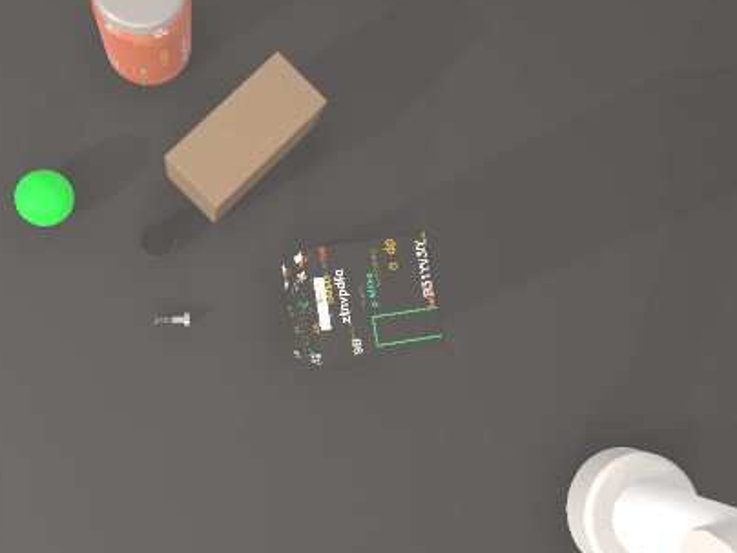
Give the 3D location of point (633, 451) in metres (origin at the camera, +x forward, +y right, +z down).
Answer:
(0.596, 0.203, 0.134)

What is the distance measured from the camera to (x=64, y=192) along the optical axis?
1.656 ft

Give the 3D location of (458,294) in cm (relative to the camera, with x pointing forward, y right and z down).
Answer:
(60.1, 7.1, 1.4)

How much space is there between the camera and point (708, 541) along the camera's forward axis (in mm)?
448

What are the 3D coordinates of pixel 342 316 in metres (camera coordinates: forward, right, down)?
(0.443, -0.016, 0.024)

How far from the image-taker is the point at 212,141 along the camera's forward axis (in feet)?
1.624

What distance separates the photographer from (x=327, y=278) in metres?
0.443

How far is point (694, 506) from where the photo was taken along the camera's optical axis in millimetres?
514

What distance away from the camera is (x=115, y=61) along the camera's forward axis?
1.706ft

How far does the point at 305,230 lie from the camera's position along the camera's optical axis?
0.576m

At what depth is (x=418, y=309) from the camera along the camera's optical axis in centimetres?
45.5

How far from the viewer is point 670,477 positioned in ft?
1.940
